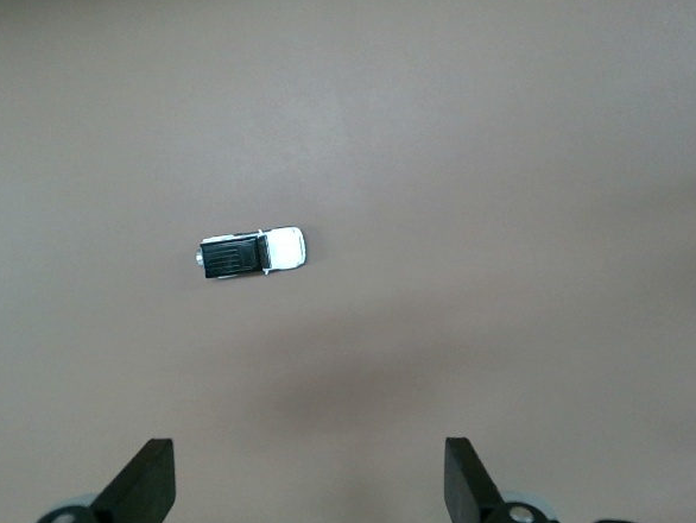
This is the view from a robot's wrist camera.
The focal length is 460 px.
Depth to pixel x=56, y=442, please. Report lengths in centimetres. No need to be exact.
62 centimetres.

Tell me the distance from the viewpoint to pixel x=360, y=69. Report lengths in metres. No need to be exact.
0.57 metres.

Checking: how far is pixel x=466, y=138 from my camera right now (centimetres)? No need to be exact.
58 centimetres.

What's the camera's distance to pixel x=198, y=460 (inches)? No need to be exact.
25 inches.

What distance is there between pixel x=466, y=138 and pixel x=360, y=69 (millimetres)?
156 millimetres.

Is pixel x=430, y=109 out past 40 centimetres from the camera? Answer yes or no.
Yes.

